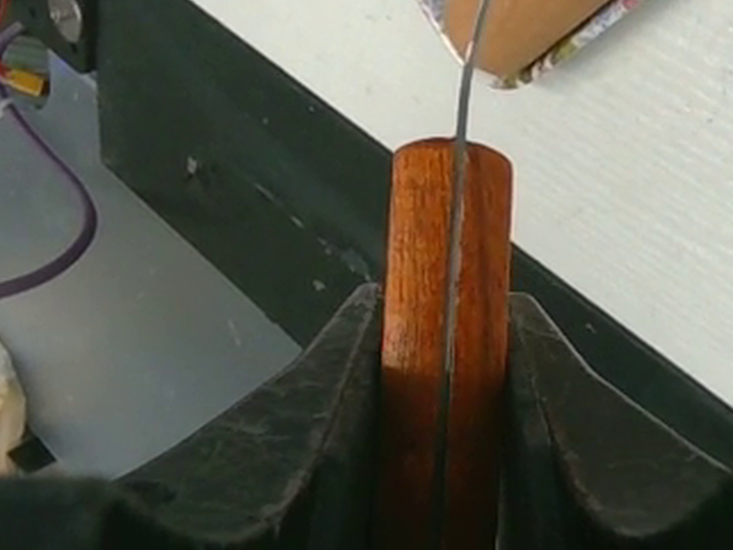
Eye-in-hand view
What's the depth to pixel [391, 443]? 110 mm
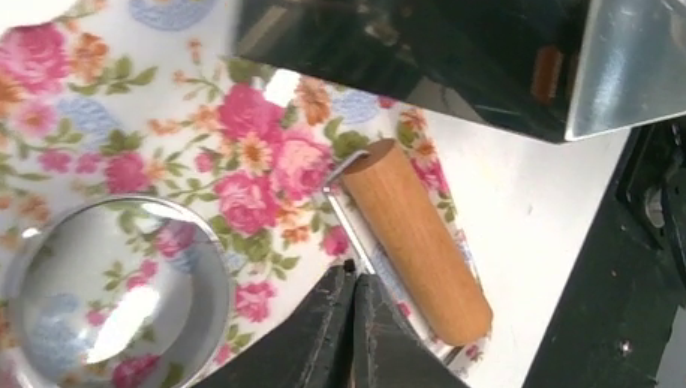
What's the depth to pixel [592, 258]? 425 mm
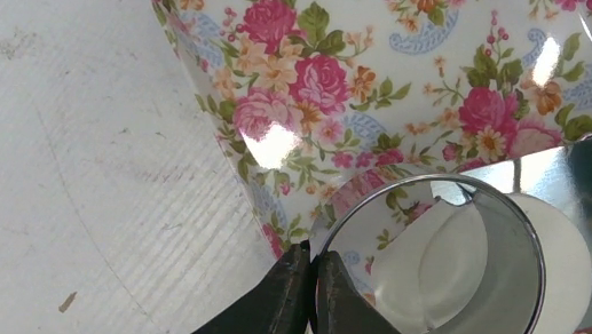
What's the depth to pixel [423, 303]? 173 mm
